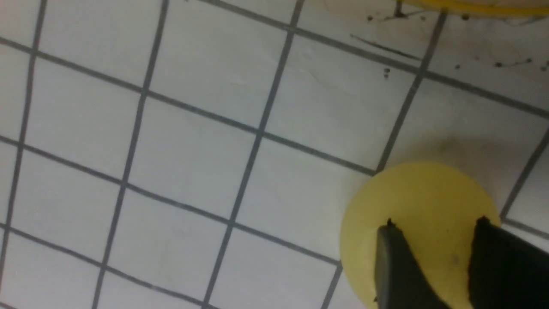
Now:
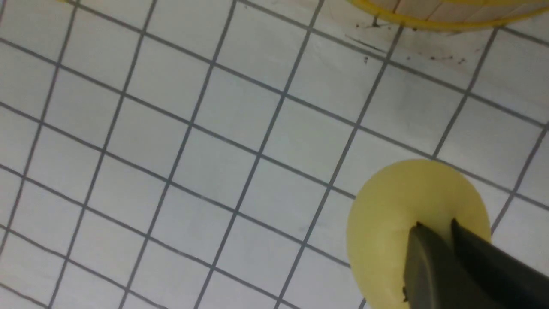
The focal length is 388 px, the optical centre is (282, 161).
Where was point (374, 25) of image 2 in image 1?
[397, 14]
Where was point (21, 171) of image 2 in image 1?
out of view
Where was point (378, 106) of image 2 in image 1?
[411, 145]
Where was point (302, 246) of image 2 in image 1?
out of view
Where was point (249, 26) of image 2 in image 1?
[195, 30]
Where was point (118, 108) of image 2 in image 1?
[18, 166]
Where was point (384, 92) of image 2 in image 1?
[420, 123]
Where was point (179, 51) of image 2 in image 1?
[92, 76]
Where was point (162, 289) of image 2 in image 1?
out of view
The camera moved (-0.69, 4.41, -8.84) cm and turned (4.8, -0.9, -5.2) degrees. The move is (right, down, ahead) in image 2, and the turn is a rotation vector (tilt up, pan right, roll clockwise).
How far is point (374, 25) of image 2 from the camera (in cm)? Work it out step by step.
Match in image 1: (397, 14)
Lens distortion: small
Corrected for the turn = (397, 14) rotated by (-4.8, 0.9, 5.2) degrees = (412, 60)
Parallax in x = 412 - 374 = 38 px
Pixels from centre = 412 - 282 = 130 px
Depth = (focal length × move right - pixels from centre × move ahead) / parallax = (388 × (-0.69) - 130 × (-8.84)) / 38 = (-267.72 - (-1149.2)) / 38 = 881.48 / 38 = 23.2 cm
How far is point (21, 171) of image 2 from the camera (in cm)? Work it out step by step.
Match in image 1: out of view, so can't triangulate
Depth by eye ≈ 30.0 cm
